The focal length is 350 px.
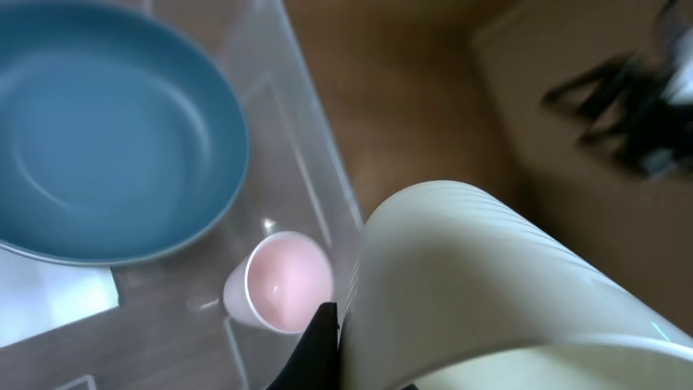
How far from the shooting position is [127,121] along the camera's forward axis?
0.973 ft

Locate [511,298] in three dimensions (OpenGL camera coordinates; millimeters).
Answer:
(31, -19, -66)

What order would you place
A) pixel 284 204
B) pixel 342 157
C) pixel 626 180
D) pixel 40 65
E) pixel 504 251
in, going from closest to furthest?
1. pixel 504 251
2. pixel 40 65
3. pixel 284 204
4. pixel 342 157
5. pixel 626 180

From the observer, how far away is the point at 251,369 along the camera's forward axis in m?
0.319

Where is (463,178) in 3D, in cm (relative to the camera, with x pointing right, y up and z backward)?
(20.9, 3.2, -63.2)

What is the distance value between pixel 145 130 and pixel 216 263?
13.4 centimetres

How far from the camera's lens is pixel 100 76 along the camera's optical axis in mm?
289

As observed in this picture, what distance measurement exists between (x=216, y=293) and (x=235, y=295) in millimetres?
56

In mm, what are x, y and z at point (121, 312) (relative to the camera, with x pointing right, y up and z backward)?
(-179, -92, -276)

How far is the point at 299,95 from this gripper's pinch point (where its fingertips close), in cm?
23.8

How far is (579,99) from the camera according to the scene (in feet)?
1.173

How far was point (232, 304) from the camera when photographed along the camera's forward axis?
0.296m

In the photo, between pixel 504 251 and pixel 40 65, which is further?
pixel 40 65

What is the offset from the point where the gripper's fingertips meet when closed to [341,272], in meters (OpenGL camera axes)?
(-0.004, -0.033, -0.210)

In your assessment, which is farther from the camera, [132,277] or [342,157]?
[342,157]

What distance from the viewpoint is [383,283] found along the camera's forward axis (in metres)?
0.086

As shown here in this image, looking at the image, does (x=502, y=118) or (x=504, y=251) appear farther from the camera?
(x=502, y=118)

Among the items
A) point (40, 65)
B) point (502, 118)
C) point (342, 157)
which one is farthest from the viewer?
point (502, 118)

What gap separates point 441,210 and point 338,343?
5.1 cm

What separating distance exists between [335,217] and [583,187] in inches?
26.97

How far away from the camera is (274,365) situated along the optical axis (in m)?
0.332

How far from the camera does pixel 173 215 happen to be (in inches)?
11.55

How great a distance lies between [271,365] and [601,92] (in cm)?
41.0

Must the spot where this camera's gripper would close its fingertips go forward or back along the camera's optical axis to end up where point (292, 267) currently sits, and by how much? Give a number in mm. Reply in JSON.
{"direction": "forward", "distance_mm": 183}

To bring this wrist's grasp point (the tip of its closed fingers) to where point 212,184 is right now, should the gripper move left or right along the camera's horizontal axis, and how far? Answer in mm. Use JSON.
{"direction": "left", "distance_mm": 116}

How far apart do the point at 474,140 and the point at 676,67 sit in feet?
1.249

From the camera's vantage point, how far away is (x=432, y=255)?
0.085 m
